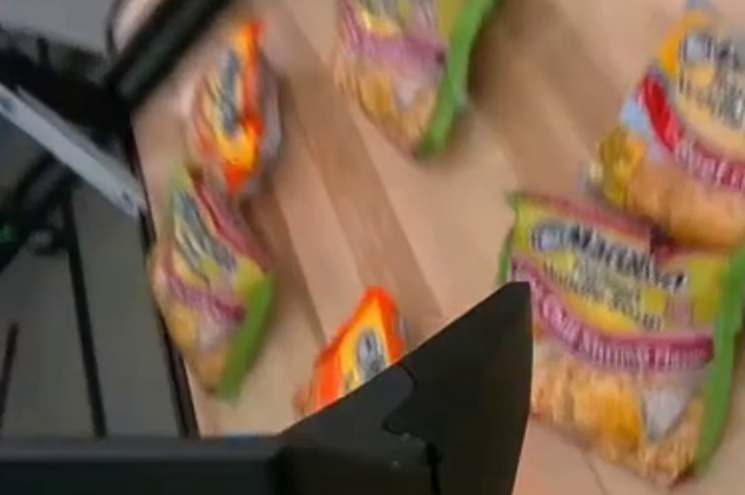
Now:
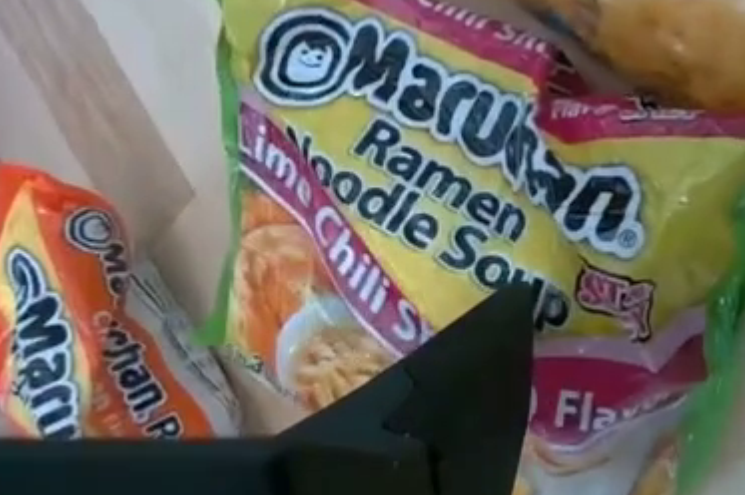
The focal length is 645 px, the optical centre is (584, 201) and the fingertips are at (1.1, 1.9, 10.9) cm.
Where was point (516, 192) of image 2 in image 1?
[639, 281]
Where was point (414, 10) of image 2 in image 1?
[595, 218]
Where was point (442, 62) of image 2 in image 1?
[607, 237]
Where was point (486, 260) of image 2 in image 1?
[628, 307]
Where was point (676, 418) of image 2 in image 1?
[703, 380]
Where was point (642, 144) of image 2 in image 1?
[687, 260]
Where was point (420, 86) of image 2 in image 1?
[598, 245]
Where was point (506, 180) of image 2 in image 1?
[634, 277]
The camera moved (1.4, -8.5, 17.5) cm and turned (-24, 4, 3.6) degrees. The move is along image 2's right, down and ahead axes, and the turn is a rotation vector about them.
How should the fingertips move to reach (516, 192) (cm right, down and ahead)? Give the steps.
In image 1: (639, 281)
Lens distortion: small
Without the rotation = (639, 281) rotated by (24, -4, -3.6) degrees = (591, 3)
Parallax in y = 3 - 192 = -189 px
Pixels from centre = 3 - 201 = -198 px
Depth = (focal length · move down - pixels from centre · move ahead) / parallax = (645 · (-8.5) - (-198) · 17.5) / (-189) = (-5482.5 - (-3465)) / (-189) = -2017.5 / (-189) = 10.7 cm
Right of the camera = (x - centre x) · depth / focal length = (516 - 584) · 10.7 / 645 = -1.1 cm
Down from the camera = (y - centre y) · depth / focal length = (192 - 201) · 10.7 / 645 = -0.1 cm
From the fingertips = (right, down, depth) - fingertips = (-1.1, -0.1, 10.7) - (1.1, 1.9, 10.9) = (-2.2, -2.0, -0.2) cm
If I closed now, would that point be between the fingertips? no
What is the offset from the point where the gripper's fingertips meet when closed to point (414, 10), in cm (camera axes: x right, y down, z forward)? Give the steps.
In image 1: (595, 218)
Lens distortion: small
Without the rotation = (595, 218) rotated by (24, -4, -3.6) degrees = (540, -65)
Parallax in x = 540 - 414 = 126 px
Pixels from centre = 540 - 584 = -44 px
Depth = (focal length · move right - pixels from centre · move ahead) / parallax = (645 · 1.4 - (-44) · 17.5) / 126 = (903 - (-770)) / 126 = 1673 / 126 = 13.3 cm
Right of the camera = (x - centre x) · depth / focal length = (414 - 584) · 13.3 / 645 = -3.5 cm
Down from the camera = (y - centre y) · depth / focal length = (10 - 201) · 13.3 / 645 = -3.9 cm
From the fingertips = (right, down, depth) - fingertips = (-3.5, -3.9, 13.3) - (1.1, 1.9, 10.9) = (-4.6, -5.8, 2.4) cm
If I closed now, would that point be between the fingertips? no
